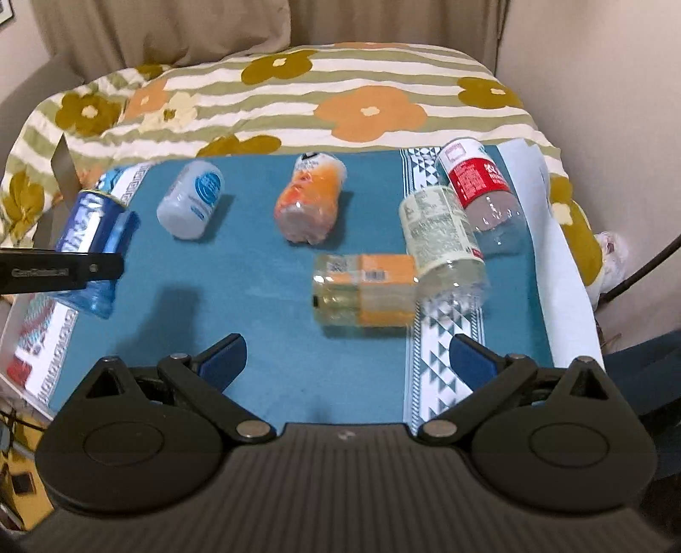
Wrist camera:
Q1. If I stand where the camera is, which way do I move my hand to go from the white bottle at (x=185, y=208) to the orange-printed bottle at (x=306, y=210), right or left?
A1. Right

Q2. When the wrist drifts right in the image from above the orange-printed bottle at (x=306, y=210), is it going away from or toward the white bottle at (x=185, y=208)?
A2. Away from

